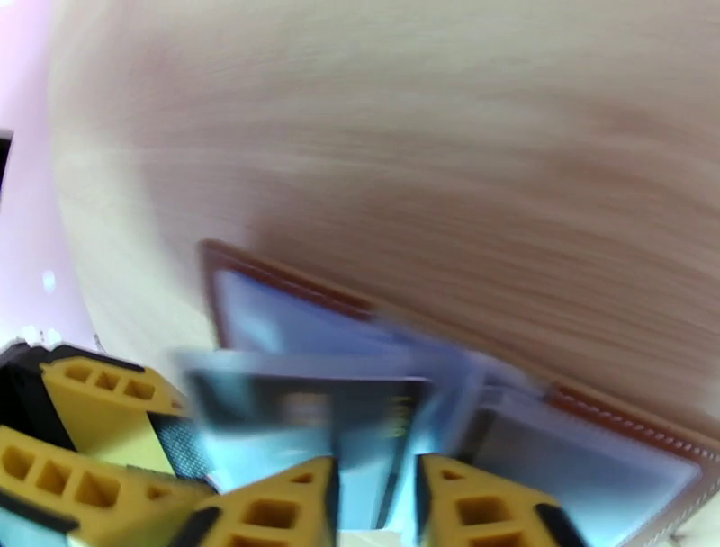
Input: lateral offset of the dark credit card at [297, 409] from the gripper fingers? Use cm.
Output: 2 centimeters left
